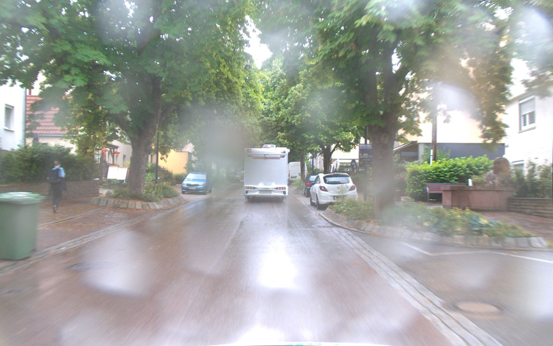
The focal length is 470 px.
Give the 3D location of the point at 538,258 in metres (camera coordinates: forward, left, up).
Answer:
(8.32, -4.61, -1.51)

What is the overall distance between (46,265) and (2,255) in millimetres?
1007

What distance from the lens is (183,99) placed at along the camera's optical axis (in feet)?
61.1

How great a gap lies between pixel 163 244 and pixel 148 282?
3.37 m

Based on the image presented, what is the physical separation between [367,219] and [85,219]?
8.70m

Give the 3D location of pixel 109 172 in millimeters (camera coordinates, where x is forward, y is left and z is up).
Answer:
(30982, 11439, -162)

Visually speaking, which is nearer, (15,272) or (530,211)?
(15,272)

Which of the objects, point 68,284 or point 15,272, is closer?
point 68,284

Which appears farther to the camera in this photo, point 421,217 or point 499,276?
point 421,217

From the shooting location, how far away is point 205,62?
17633 mm

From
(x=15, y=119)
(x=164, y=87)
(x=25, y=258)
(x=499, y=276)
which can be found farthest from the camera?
(x=15, y=119)

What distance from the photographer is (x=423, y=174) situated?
22300 mm

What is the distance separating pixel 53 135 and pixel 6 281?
82.6 ft

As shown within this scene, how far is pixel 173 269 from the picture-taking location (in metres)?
7.30

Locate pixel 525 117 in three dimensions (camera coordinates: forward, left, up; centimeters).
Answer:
(2133, -1121, 229)

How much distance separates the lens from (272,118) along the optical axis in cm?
3355

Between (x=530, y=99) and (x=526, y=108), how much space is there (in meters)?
0.57

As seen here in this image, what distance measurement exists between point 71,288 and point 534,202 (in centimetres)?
1517

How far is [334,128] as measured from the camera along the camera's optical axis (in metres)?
31.4

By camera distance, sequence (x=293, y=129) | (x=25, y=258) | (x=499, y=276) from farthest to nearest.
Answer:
(x=293, y=129), (x=25, y=258), (x=499, y=276)

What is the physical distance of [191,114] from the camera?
22334mm

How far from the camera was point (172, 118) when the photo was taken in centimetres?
2296

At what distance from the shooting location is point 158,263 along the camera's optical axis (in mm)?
7741
